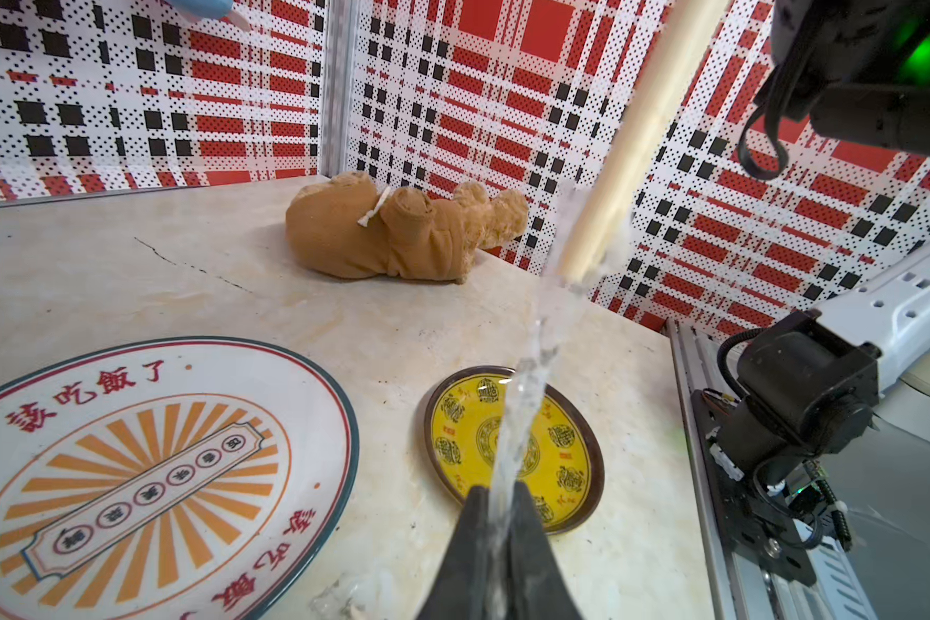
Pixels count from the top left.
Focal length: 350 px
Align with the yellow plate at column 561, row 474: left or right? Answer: Right!
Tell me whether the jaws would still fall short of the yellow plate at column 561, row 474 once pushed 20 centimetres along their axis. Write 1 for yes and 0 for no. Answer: 0
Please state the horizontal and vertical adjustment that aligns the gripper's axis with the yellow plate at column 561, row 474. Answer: 5.4 centimetres right; 15.9 centimetres down
